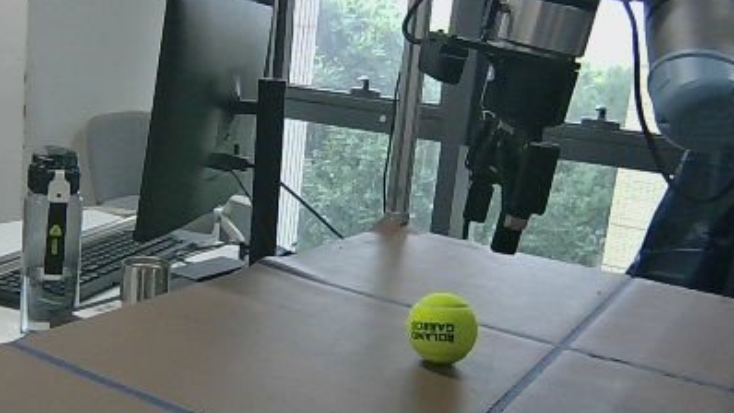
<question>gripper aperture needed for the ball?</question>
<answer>6.4cm.</answer>
